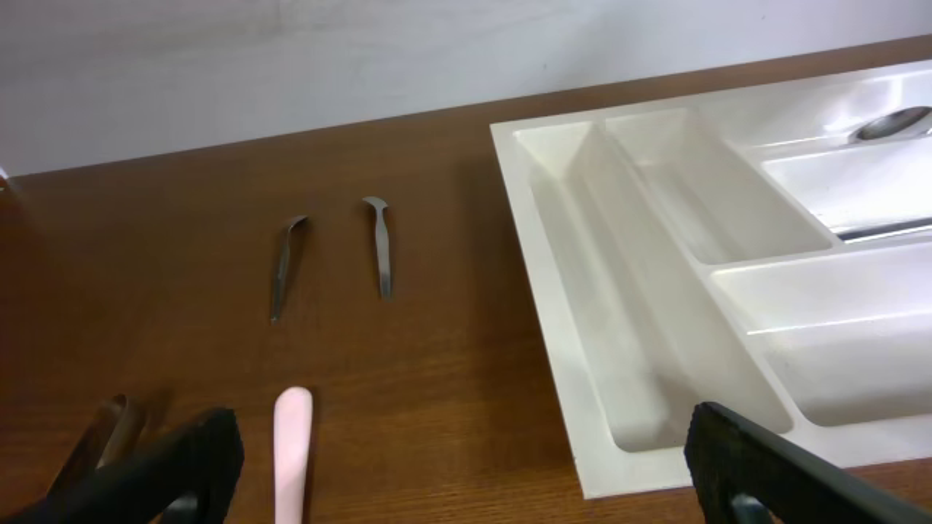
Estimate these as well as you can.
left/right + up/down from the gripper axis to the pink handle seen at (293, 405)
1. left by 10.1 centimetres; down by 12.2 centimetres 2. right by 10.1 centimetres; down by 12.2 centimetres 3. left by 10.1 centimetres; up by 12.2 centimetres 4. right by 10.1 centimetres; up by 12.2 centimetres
1
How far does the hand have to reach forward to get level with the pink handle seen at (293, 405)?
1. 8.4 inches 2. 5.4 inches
2
